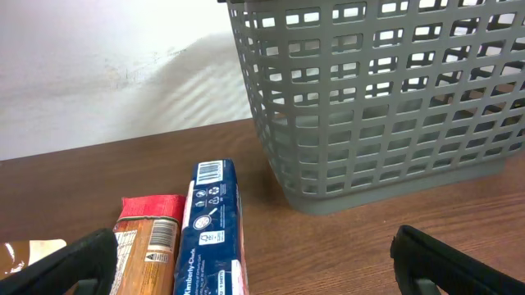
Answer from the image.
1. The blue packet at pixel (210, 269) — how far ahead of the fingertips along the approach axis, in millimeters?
The blue packet at pixel (210, 269) is 71 mm ahead.
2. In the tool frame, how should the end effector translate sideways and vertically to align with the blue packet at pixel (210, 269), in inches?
The sideways and vertical offset from the gripper's axis to the blue packet at pixel (210, 269) is 1.6 in left and 4.0 in down.
